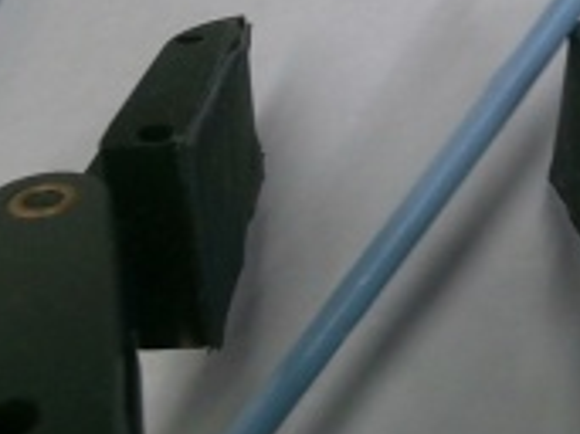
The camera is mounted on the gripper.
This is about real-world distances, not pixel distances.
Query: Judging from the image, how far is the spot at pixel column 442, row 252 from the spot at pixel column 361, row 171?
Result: roughly 0.018 m
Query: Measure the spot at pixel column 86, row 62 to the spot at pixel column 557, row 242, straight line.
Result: roughly 0.079 m
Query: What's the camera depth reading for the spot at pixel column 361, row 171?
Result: roughly 0.113 m
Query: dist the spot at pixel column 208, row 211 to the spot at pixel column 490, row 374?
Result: roughly 0.051 m
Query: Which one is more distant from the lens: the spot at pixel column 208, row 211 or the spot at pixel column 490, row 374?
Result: the spot at pixel column 490, row 374
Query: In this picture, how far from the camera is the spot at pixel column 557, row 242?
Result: roughly 0.109 m
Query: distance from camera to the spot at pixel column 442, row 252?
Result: roughly 0.110 m
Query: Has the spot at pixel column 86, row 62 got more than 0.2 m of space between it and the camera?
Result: no
